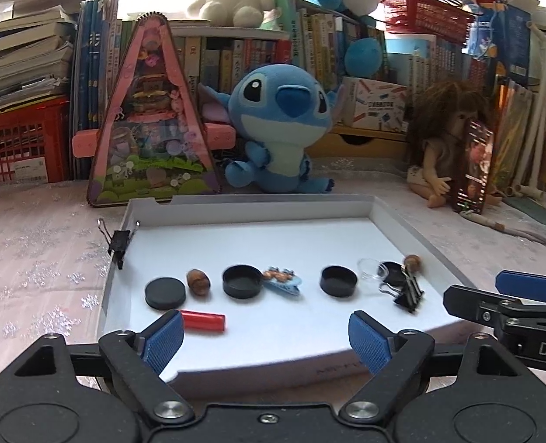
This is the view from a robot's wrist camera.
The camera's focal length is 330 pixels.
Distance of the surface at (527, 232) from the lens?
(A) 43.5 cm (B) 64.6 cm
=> (A) 43.5 cm
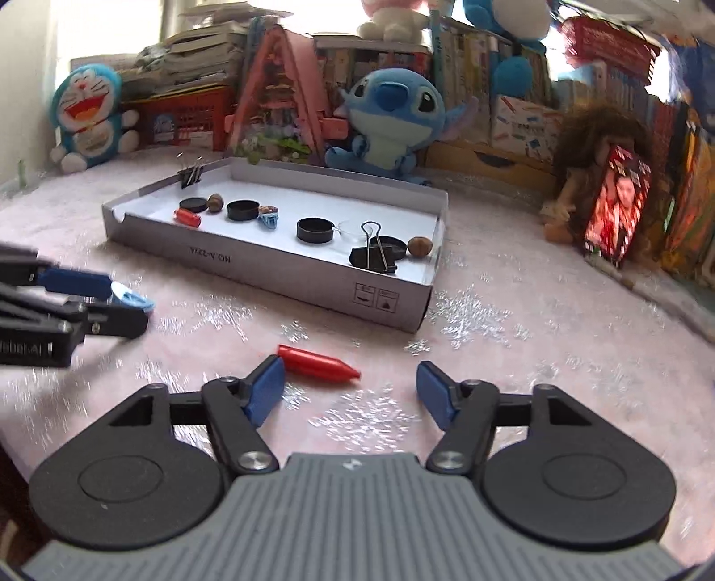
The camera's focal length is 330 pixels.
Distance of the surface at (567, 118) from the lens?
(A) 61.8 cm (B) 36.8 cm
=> (B) 36.8 cm
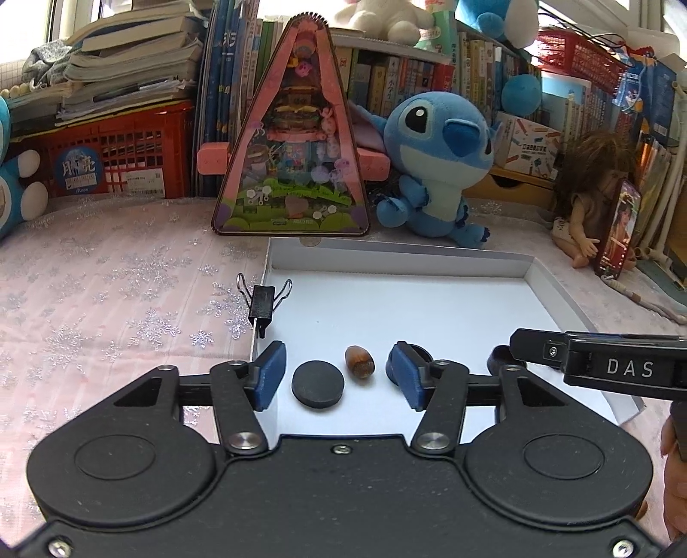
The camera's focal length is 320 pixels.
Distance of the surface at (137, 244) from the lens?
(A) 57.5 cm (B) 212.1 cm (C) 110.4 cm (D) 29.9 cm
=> (D) 29.9 cm
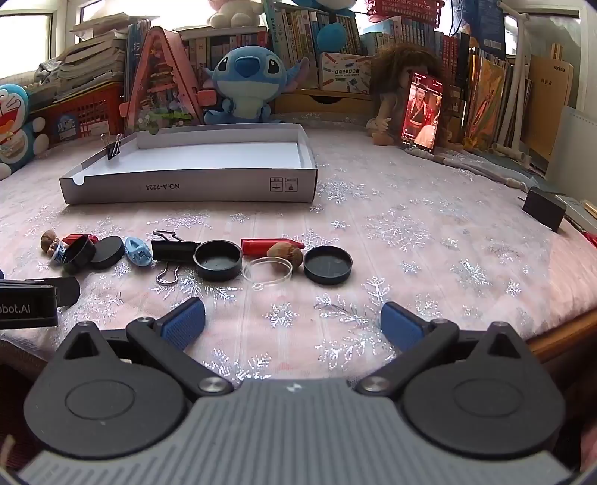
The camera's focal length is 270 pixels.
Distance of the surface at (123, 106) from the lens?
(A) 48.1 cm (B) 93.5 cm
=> (A) 48.1 cm
